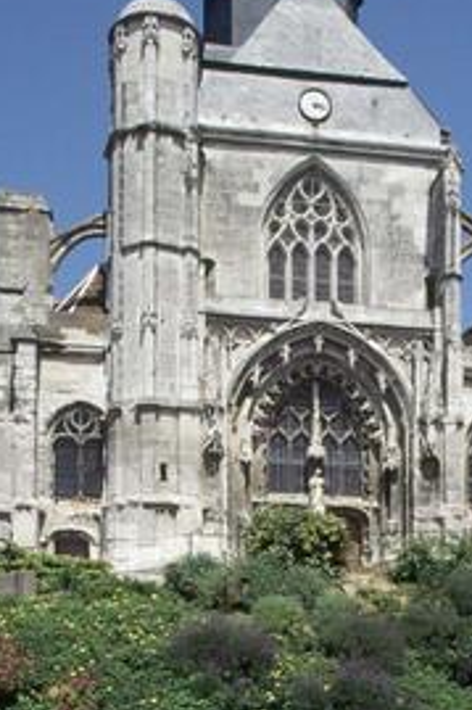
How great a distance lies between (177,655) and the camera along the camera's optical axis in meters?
22.6

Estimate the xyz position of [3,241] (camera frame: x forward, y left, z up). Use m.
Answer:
(45.37, 6.32, 3.11)

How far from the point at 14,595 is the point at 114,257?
571 inches

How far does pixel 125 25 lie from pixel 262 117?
4623 mm

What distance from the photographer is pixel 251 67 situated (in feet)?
152

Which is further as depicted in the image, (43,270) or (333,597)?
(43,270)

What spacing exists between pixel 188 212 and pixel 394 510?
9534 mm

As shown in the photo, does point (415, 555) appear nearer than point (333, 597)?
No

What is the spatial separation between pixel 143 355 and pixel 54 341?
9.63 feet

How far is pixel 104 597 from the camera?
96.1ft

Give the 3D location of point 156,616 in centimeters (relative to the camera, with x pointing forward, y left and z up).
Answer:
(2674, 125, -415)

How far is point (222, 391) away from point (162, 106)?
7594 millimetres

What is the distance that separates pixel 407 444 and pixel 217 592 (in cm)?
1513

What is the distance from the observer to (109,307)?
1696 inches

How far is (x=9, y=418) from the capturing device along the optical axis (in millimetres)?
42985

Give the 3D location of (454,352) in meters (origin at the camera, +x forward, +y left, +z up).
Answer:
(43.87, -5.84, 0.06)

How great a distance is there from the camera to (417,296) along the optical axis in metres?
45.3

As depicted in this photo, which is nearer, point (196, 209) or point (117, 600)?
point (117, 600)

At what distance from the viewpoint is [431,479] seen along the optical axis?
4322cm

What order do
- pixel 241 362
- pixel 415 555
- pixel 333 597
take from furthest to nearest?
pixel 241 362
pixel 415 555
pixel 333 597

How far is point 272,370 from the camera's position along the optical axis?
4343 centimetres

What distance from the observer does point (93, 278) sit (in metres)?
49.5

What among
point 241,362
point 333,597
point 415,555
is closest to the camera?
point 333,597
